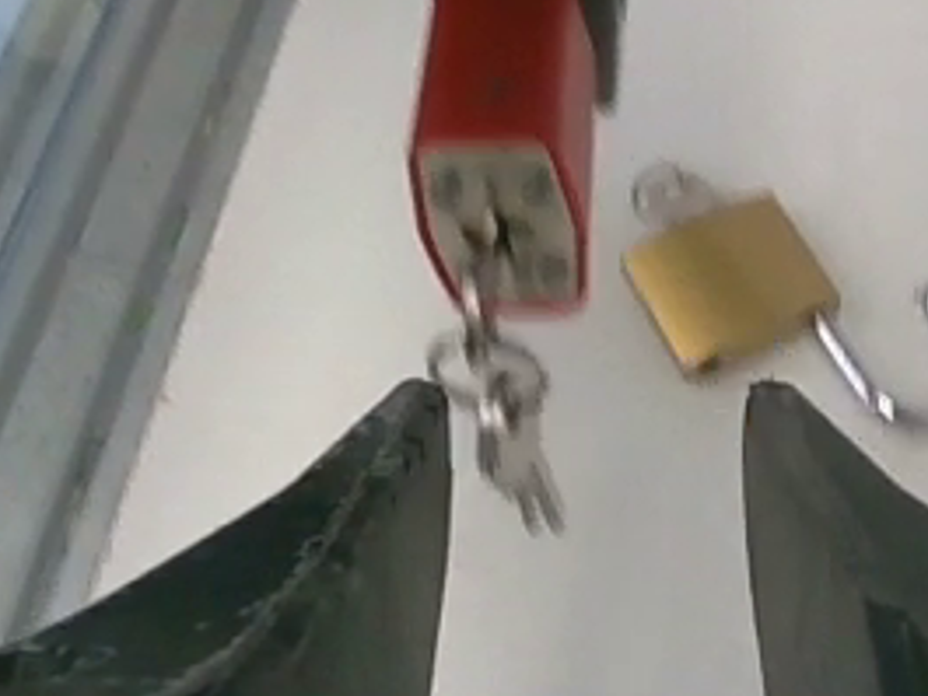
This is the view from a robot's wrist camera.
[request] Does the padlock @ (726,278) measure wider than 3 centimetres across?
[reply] Yes.
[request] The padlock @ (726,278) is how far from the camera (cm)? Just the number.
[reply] 36.7
